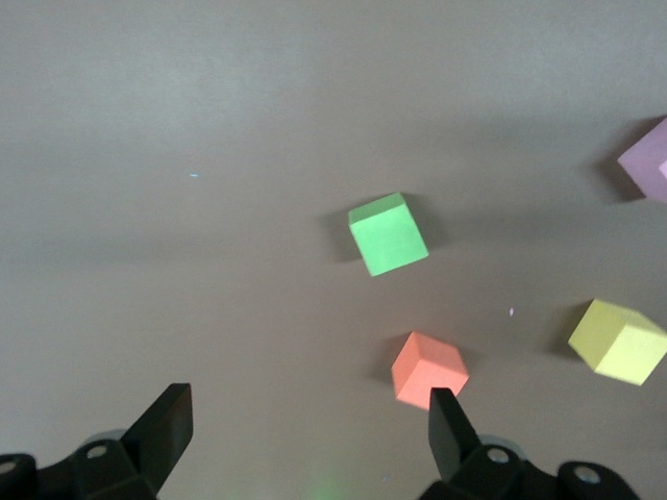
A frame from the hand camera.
<question>Point to a green cube. Write skip for anything that's not in the picture.</question>
<answer>(387, 233)</answer>
<question>Give me the depth of the orange cube. Round it. Write numbers in words. Write skip for anything that's not in the picture.</question>
<answer>Forty-five centimetres.</answer>
<question>How far do you reckon the point at (220, 18) is from the point at (360, 473)? Round it. Write numbers in words.</question>
<answer>Sixty centimetres.</answer>
<question>The point at (136, 379) is how far from the camera? Round it. Write numbers in words.</question>
<answer>Fifty-four centimetres.</answer>
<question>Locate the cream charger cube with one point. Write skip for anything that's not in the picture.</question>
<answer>skip</answer>
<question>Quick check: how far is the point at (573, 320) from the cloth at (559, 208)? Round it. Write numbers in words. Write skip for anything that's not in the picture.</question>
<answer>skip</answer>
